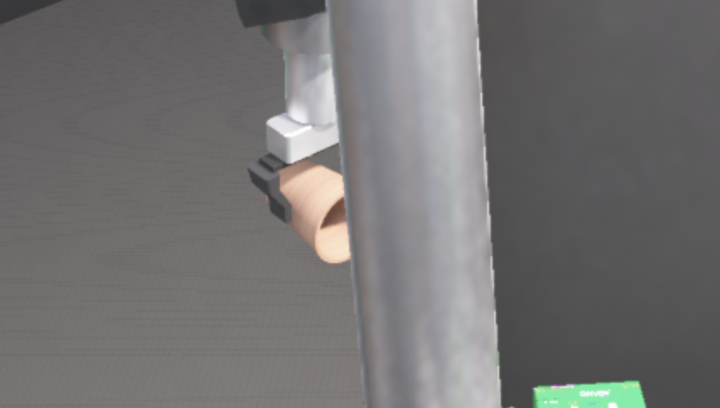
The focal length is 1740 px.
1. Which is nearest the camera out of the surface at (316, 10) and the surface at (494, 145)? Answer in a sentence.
Depth-wise, of the surface at (316, 10) and the surface at (494, 145), the nearer is the surface at (316, 10).
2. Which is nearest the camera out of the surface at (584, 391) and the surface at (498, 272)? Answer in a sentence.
Depth-wise, of the surface at (584, 391) and the surface at (498, 272), the nearer is the surface at (584, 391).
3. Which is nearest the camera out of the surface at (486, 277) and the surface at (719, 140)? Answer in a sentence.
Depth-wise, of the surface at (486, 277) and the surface at (719, 140), the nearer is the surface at (486, 277).
